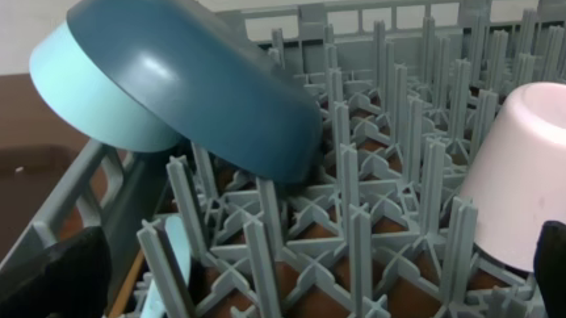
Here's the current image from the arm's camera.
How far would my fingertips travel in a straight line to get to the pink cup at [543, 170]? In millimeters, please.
156 mm
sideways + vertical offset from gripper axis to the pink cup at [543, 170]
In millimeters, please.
right: 108 mm, then down: 43 mm
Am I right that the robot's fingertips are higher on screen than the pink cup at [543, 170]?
no
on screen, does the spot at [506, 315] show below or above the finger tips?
below
